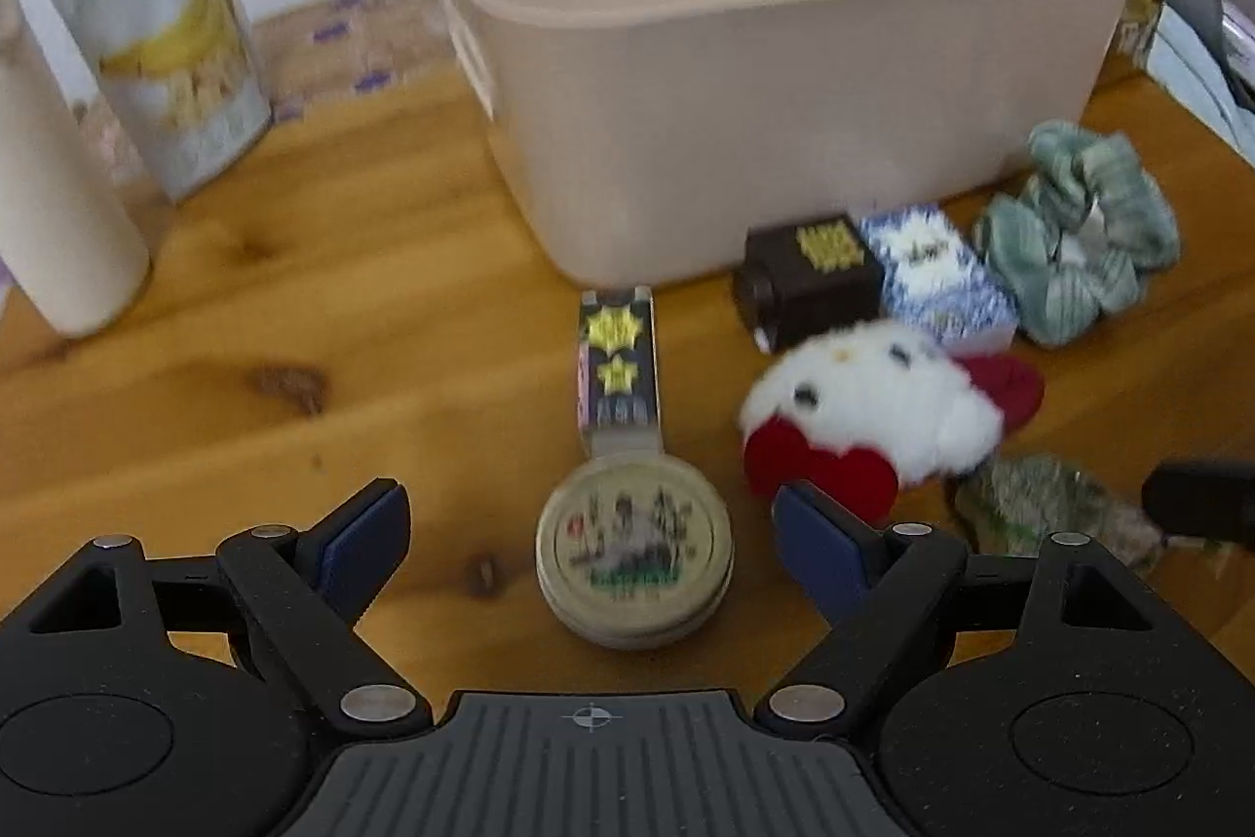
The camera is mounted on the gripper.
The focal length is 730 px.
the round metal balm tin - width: 5.1 cm
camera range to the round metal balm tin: 18.6 cm
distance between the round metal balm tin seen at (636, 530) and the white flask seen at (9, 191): 27.5 cm
